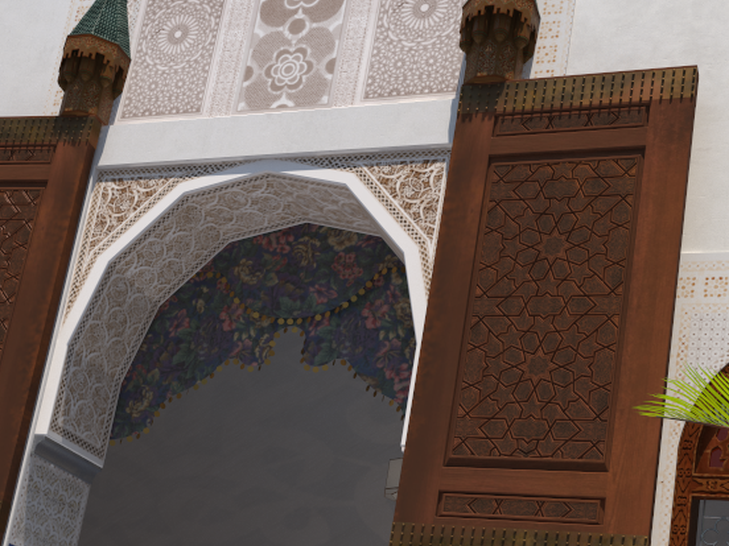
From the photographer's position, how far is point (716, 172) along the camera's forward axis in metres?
2.74

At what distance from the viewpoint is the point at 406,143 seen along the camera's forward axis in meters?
3.08

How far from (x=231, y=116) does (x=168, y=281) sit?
0.50 meters

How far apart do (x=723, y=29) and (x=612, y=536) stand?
129cm

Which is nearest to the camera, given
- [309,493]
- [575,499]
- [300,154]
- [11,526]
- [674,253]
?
[575,499]

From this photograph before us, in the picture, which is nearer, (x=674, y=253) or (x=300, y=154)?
(x=674, y=253)

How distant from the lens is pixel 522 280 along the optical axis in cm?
272

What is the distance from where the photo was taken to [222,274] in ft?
11.5

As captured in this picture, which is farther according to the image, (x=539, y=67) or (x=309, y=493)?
(x=309, y=493)

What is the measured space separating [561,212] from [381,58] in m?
0.76

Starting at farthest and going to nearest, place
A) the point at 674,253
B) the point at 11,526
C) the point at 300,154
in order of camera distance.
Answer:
the point at 300,154, the point at 11,526, the point at 674,253

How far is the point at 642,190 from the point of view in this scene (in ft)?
8.88

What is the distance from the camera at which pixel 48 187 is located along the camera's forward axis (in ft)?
11.1

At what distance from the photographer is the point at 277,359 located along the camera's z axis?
18.9ft

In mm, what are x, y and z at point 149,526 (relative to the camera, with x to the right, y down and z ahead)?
(-1055, 1223, 5591)

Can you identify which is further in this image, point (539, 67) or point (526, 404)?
point (539, 67)

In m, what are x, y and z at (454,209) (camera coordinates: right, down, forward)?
(0.22, -0.15, 2.87)

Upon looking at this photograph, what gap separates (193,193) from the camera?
3300mm

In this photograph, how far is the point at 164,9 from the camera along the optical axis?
3643mm

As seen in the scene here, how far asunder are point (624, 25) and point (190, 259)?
134 centimetres

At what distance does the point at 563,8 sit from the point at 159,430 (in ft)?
11.3

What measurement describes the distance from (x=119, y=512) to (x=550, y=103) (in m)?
3.60

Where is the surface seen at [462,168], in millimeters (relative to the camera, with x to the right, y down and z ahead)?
(239, -245, 2918)
